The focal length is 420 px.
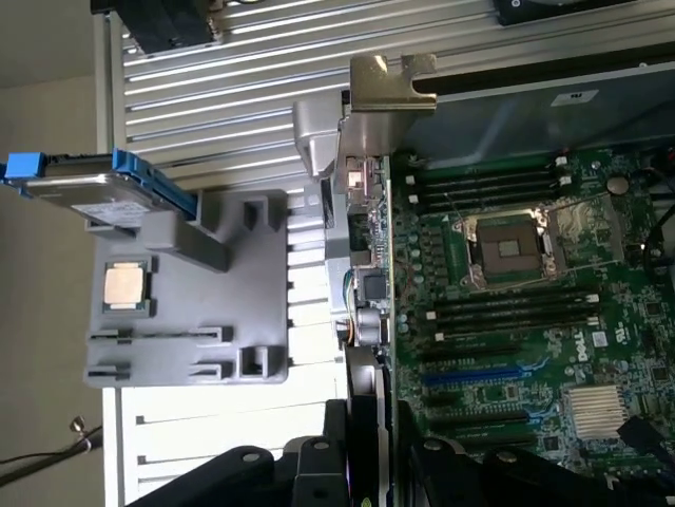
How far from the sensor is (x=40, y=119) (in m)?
1.527

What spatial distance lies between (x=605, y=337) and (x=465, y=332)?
0.129 metres

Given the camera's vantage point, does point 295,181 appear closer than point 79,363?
Yes

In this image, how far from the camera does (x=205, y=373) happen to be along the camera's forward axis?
16.33 inches

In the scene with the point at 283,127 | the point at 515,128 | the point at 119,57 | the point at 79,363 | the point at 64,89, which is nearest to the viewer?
the point at 515,128

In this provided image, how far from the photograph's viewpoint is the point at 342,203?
0.960ft

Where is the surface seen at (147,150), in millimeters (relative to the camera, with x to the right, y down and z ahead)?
(-226, -129, 492)

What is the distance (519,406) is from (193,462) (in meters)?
0.329

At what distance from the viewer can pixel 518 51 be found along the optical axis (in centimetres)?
46.8

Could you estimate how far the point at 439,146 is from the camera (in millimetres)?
386

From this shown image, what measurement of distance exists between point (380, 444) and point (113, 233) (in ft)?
1.341

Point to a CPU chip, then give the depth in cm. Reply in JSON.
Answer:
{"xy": [124, 284], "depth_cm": 43.6}

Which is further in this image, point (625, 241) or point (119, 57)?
point (119, 57)

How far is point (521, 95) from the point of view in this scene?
0.288 meters

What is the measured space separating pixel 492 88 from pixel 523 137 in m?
0.117

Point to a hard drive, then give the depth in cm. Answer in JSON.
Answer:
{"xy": [74, 188], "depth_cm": 32.7}

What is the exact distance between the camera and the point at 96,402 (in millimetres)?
1339

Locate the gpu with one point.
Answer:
(370,254)

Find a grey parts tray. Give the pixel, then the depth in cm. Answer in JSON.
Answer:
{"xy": [191, 306], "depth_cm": 44.0}

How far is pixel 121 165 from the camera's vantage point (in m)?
0.309

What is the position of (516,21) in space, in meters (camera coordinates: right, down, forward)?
(0.207, -0.272, 0.473)
